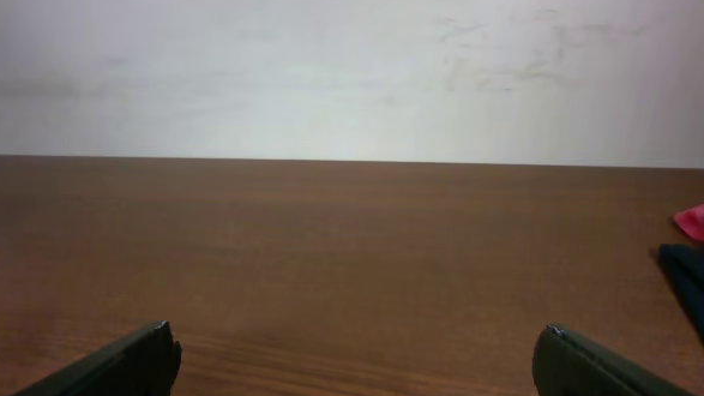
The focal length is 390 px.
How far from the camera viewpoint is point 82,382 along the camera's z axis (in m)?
0.064

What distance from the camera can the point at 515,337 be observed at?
0.307m

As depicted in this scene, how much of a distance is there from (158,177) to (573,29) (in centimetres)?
64.9

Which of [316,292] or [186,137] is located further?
[186,137]

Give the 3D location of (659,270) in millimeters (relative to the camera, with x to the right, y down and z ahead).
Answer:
(293, 69, 365)

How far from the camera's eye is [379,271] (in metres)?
0.391

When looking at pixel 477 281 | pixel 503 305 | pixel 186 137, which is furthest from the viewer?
pixel 186 137

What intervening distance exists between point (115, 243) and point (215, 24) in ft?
1.136

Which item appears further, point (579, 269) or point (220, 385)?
point (579, 269)

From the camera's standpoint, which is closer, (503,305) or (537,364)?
(537,364)

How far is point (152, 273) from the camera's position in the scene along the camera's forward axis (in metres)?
0.415

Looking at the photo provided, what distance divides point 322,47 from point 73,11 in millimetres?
412

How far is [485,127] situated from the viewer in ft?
1.908

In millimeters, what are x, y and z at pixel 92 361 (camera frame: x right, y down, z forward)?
(-46, 29, 69)

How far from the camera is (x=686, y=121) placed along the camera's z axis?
52.3 cm

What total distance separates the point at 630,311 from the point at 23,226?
712 mm

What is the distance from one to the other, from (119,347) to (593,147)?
639mm

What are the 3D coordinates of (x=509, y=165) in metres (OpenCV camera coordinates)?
(0.242, -0.051, 0.595)

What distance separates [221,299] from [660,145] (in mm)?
613

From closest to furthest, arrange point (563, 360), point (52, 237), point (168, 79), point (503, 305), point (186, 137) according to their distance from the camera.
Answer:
point (563, 360)
point (503, 305)
point (52, 237)
point (168, 79)
point (186, 137)

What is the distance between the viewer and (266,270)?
40.6 centimetres

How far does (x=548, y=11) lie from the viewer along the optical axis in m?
0.496

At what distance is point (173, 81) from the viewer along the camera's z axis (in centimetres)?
64.4
